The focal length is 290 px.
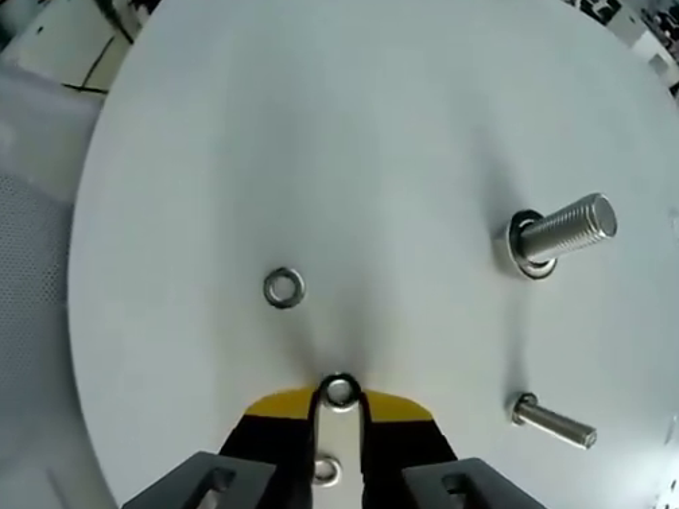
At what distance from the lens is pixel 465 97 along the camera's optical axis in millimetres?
156

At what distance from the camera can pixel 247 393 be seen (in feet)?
0.391

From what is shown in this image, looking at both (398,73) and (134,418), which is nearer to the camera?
(134,418)

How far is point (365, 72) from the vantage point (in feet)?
0.520

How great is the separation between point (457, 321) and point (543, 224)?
0.203 feet

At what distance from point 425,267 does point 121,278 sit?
16.6 centimetres

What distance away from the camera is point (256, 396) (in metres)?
0.119

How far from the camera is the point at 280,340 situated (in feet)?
0.410

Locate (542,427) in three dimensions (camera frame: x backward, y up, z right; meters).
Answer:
(-0.091, -0.079, 0.097)

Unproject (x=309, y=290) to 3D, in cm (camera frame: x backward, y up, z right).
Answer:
(-13.0, -1.6, -1.4)

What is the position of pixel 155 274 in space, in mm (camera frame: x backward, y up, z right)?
(-130, -9, -98)

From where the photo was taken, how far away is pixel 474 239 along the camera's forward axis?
136 mm

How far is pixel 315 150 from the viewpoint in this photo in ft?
0.476

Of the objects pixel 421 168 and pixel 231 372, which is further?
pixel 421 168

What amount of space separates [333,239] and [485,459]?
147mm

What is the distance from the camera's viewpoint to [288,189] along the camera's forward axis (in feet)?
0.460

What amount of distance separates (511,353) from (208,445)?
0.165 meters

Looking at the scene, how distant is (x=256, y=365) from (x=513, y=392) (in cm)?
13.5

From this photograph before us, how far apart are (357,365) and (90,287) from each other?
167mm

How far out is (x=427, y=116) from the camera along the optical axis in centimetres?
15.1
